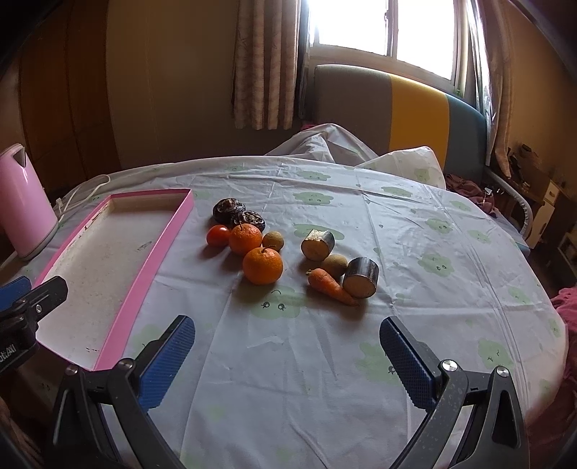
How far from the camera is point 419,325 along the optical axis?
0.621 ft

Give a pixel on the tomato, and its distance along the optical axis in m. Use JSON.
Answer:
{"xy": [218, 235], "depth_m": 0.260}

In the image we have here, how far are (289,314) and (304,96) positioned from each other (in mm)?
1166

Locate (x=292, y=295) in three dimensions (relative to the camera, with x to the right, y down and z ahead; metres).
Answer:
(0.006, 0.043, 0.219)

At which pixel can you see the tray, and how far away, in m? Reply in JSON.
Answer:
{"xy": [155, 260], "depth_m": 0.222}

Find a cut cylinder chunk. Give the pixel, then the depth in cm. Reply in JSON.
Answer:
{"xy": [360, 276], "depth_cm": 19.9}

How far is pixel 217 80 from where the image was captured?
3.084 feet

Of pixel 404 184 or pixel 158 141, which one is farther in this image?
pixel 158 141

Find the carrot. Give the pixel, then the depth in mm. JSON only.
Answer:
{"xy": [332, 287], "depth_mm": 211}

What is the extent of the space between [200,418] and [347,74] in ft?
3.983

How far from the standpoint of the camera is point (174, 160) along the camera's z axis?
1.296m

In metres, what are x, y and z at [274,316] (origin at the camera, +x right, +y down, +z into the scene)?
(-0.012, 0.060, 0.199)

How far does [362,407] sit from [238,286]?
6.50 inches

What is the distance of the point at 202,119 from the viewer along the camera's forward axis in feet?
3.636

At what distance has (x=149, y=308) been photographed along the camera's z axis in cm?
19.2

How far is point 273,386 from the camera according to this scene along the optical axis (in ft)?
0.484

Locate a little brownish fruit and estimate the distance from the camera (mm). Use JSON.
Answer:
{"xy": [272, 240], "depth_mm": 255}

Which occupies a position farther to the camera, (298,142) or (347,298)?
(298,142)

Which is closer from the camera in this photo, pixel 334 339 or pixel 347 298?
pixel 334 339

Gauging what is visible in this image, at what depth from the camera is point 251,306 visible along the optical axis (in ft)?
0.677

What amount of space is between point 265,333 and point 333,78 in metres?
1.098

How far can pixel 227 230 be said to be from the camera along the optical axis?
0.873 feet
